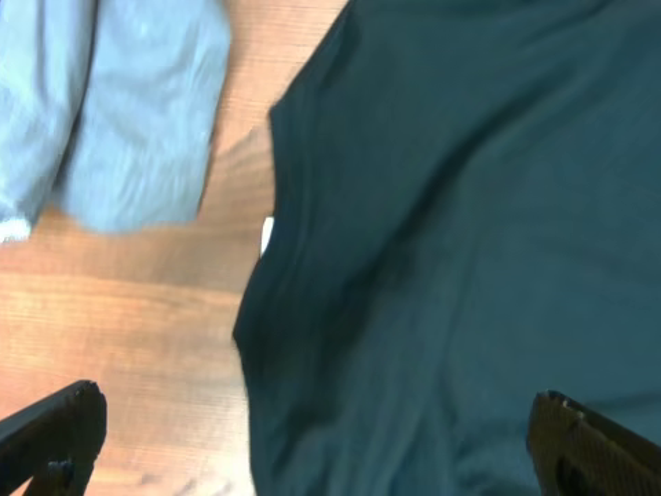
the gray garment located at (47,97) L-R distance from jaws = Left 5.2 inches.
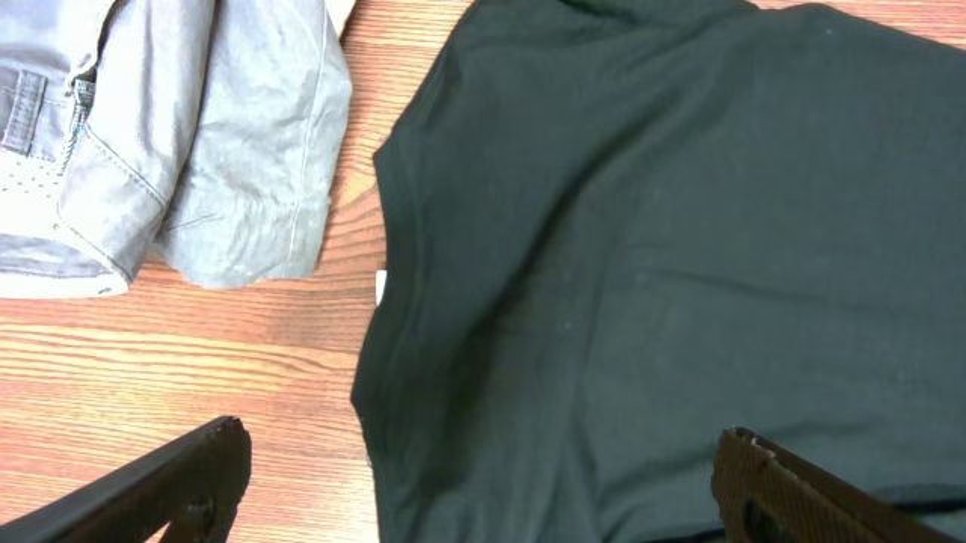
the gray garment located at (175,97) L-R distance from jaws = Left 5.6 inches.
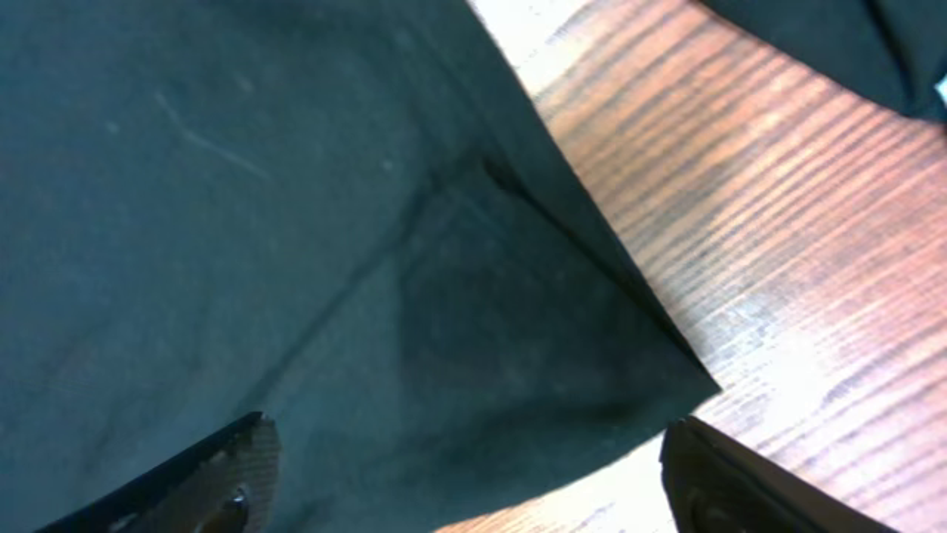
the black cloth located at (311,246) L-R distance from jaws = Left 2.4 inches.
